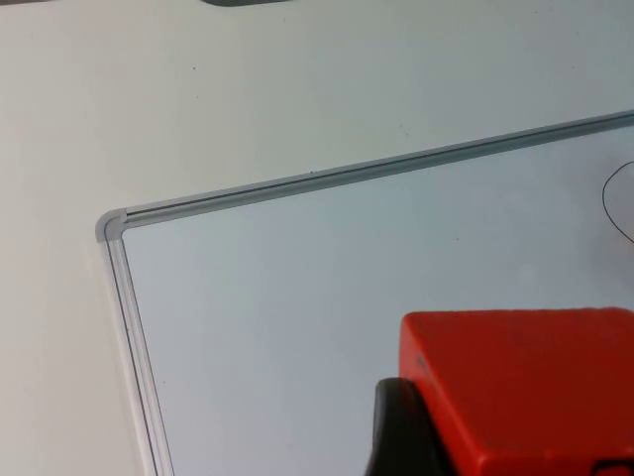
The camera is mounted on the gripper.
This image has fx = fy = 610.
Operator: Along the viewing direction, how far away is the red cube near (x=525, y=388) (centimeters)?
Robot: 10.2
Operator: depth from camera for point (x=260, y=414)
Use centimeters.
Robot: 42.1
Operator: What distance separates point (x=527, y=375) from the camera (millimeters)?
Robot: 106
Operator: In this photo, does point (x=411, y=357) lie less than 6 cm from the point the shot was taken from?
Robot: nope
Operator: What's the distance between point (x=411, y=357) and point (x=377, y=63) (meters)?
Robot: 0.510
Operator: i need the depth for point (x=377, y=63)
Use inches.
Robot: 23.4
